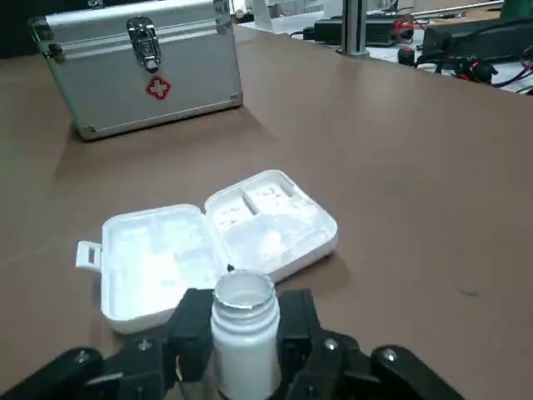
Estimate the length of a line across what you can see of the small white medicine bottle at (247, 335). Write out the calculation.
Physical size ≈ 2.4 cm
Edges: (212, 335), (276, 335)
Size in the image = 276 − 212 = 64 px
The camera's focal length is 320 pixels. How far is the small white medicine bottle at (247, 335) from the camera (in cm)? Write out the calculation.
Depth = focal length × physical size ÷ size in the image = 320 × 2.4 ÷ 64 = 12.0 cm
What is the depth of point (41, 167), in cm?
41.3
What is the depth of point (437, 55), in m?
0.603
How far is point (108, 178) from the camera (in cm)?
36.6
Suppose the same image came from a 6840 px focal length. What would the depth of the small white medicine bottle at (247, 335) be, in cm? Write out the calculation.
Depth = focal length × physical size ÷ size in the image = 6840 × 2.4 ÷ 64 = 256.5 cm
